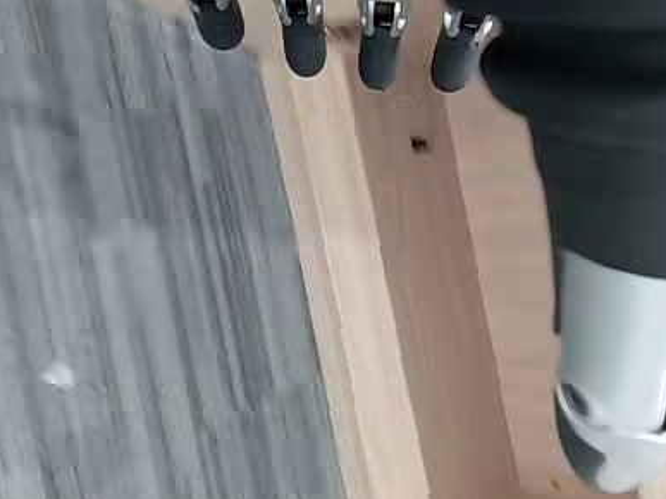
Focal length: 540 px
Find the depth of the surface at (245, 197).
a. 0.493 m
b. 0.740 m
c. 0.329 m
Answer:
b. 0.740 m
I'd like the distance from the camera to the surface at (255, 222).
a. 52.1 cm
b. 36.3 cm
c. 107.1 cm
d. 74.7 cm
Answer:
d. 74.7 cm
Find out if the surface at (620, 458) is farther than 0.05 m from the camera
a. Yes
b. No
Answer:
a. Yes
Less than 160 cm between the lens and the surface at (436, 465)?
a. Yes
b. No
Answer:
a. Yes
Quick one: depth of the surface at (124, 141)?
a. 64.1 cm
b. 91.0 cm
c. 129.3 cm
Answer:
a. 64.1 cm
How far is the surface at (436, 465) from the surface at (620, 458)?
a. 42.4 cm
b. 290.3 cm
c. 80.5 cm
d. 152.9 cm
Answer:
c. 80.5 cm
